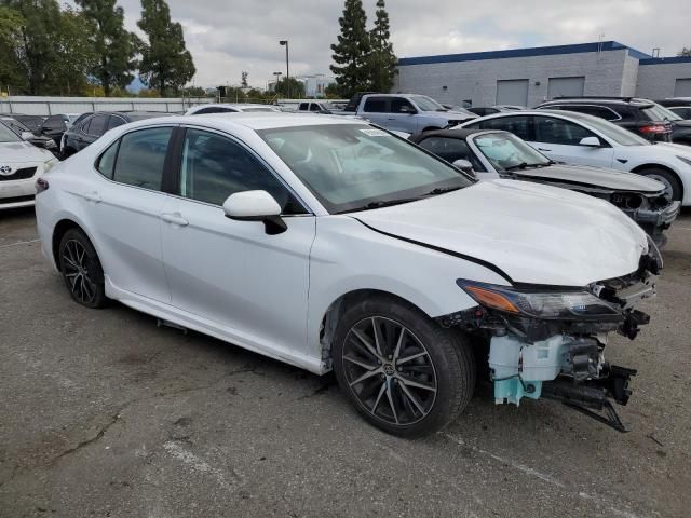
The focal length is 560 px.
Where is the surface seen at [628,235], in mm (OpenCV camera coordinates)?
(1588, -130, 3115)

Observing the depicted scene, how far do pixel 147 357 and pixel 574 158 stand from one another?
281 inches

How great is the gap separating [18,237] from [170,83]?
159ft

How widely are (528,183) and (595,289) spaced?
1648 mm

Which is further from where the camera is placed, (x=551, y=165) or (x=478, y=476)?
(x=551, y=165)

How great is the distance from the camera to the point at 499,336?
248 cm

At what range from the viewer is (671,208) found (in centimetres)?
562

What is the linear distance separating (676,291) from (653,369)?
6.45 feet

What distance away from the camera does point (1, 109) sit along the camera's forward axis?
29.8m

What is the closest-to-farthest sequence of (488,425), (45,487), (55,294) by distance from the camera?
(45,487) → (488,425) → (55,294)

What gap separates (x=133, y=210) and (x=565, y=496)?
3169 mm

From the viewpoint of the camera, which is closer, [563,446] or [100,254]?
[563,446]

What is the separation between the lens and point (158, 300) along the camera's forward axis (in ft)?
13.0

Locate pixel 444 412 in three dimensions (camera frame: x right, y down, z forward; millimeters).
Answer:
(476, 742, 2682)

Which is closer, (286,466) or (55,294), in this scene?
(286,466)

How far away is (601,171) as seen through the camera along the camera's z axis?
6.76m

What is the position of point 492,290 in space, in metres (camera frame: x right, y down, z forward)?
(0.64, 0.14, 2.42)

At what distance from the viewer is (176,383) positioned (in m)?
3.50

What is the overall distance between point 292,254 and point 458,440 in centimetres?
132

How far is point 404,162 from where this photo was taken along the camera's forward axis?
3.83 meters

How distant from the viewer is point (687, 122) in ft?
43.7

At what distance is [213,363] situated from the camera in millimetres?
3779

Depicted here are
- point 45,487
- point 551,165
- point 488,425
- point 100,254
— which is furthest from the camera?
point 551,165
